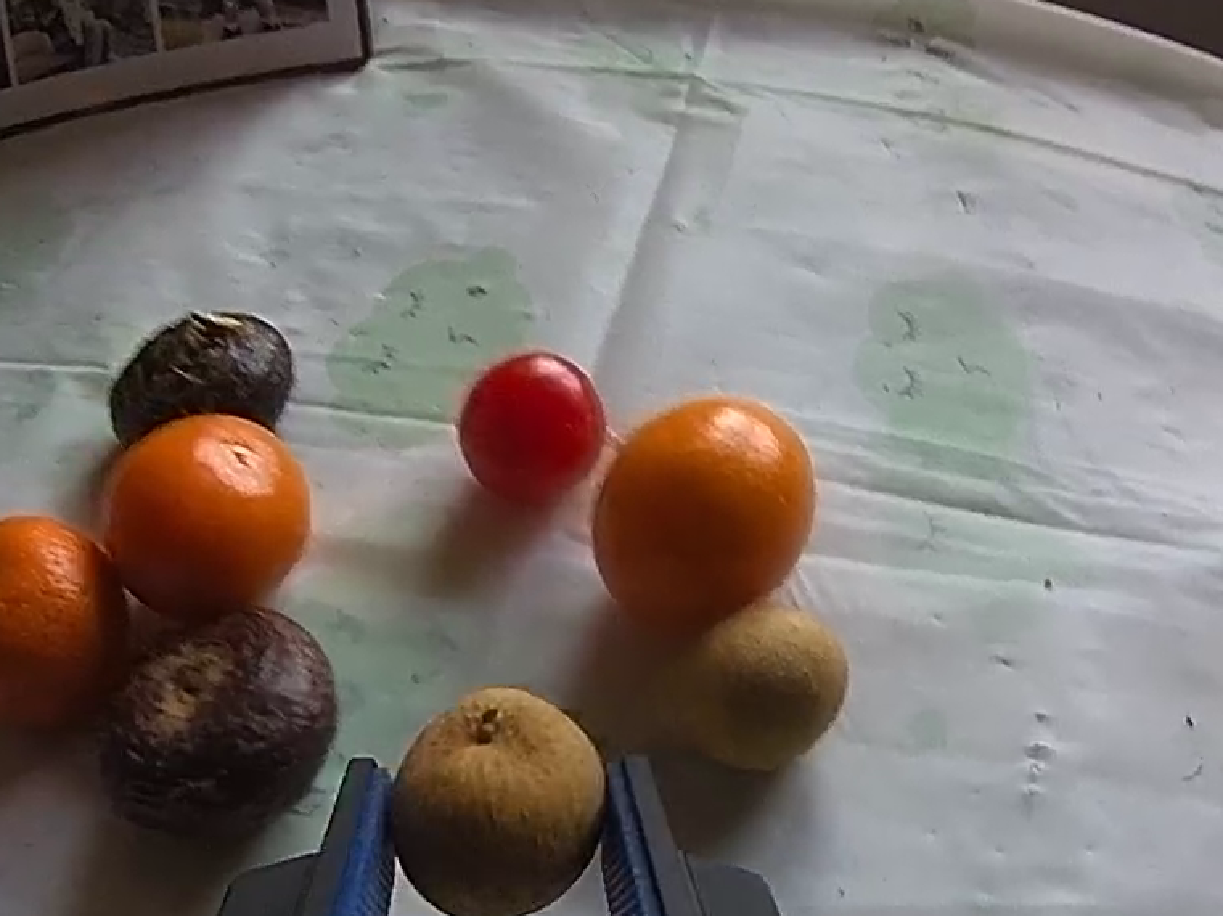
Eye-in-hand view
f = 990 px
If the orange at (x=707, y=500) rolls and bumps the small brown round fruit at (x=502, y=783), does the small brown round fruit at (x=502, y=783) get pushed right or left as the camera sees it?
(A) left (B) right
A
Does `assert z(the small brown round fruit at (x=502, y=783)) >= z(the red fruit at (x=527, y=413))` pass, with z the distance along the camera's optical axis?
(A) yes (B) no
B
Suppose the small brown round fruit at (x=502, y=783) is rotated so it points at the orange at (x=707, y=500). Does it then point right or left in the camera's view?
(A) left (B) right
B
